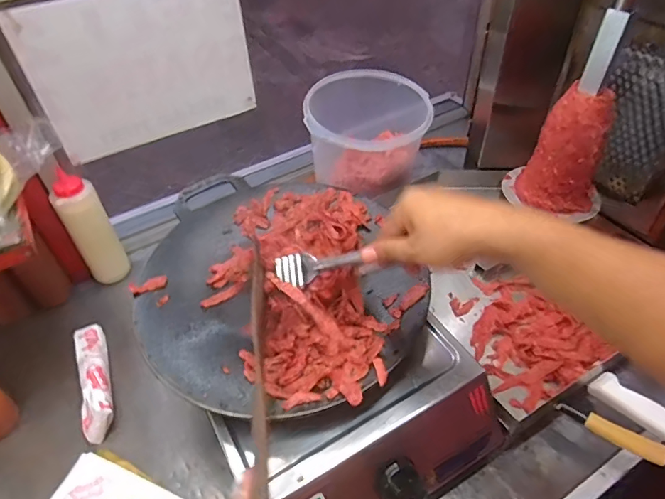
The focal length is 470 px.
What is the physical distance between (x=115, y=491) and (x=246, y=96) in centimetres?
59.2

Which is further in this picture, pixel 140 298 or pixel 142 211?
pixel 142 211

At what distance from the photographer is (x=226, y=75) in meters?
0.741

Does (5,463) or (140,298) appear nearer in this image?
(140,298)

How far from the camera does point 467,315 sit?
65.5 centimetres

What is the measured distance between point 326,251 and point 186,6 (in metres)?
0.423

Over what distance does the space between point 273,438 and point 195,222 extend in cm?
30.6

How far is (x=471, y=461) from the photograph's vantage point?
20.19 inches

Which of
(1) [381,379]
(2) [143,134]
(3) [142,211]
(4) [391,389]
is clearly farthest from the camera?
(3) [142,211]

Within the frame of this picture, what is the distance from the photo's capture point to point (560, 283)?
361mm

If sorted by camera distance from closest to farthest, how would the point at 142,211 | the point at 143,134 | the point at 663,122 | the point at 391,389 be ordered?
the point at 391,389
the point at 663,122
the point at 143,134
the point at 142,211

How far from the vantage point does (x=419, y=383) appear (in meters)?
0.508

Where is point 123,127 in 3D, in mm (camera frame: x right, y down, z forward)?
(-315, -183, 705)

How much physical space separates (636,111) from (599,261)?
388 millimetres

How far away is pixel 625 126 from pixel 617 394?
353 mm

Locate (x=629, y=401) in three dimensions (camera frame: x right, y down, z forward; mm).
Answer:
(349, 179, 550)

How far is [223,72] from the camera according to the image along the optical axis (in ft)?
2.415

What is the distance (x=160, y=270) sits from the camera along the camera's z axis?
575 mm

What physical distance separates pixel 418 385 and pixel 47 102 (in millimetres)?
603

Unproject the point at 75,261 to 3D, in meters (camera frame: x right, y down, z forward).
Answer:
(-0.419, 0.019, 0.764)

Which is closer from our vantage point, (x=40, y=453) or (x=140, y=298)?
(x=140, y=298)

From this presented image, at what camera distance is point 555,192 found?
2.021 ft

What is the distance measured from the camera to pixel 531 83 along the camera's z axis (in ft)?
2.738
